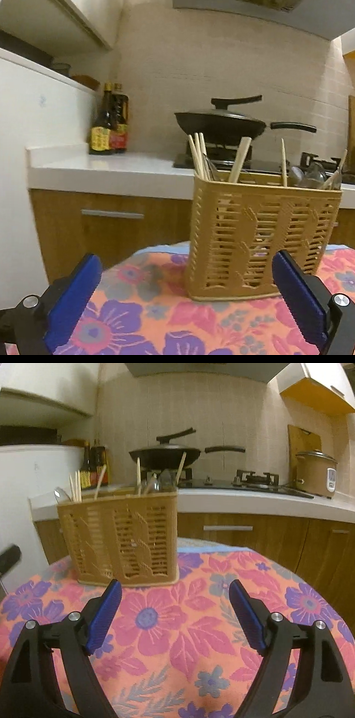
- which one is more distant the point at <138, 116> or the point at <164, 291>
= point at <138, 116>
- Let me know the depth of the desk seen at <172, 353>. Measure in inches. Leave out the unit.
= 6.3
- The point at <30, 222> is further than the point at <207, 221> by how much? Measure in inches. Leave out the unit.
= 9.8
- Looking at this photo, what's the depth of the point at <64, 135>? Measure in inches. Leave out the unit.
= 24.8
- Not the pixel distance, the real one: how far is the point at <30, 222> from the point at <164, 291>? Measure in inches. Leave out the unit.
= 16.3
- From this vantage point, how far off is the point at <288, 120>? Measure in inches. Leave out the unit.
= 39.1
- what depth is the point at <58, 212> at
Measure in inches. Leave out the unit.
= 18.9
